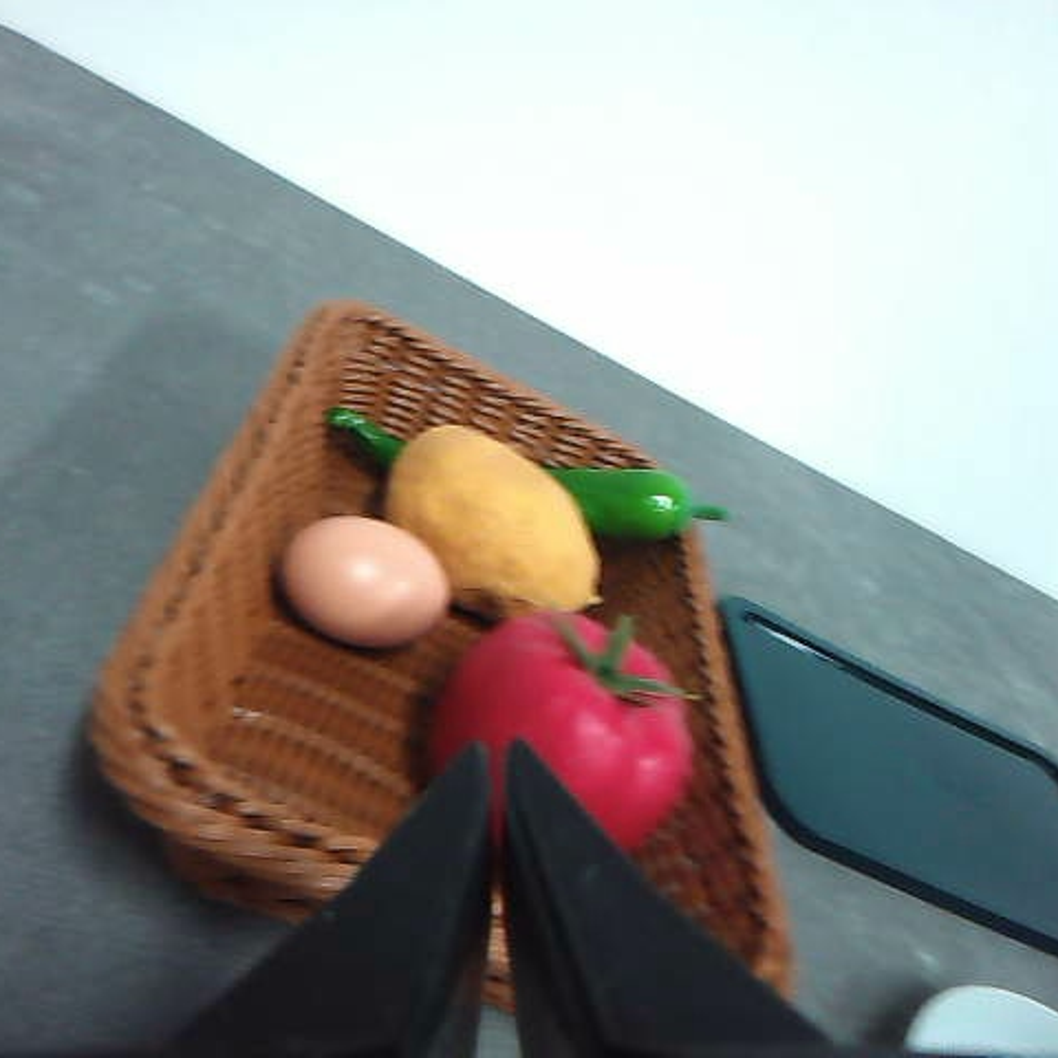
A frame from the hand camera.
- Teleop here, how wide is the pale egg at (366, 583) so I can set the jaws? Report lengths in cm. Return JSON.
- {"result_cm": 6.0}
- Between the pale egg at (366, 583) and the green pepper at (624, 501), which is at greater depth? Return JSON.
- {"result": "green pepper"}
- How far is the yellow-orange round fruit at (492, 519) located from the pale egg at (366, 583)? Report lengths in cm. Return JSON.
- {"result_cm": 5.9}
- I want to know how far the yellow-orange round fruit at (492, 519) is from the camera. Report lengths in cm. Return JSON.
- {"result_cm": 36.8}
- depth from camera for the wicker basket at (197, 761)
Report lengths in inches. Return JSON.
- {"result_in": 8.6}
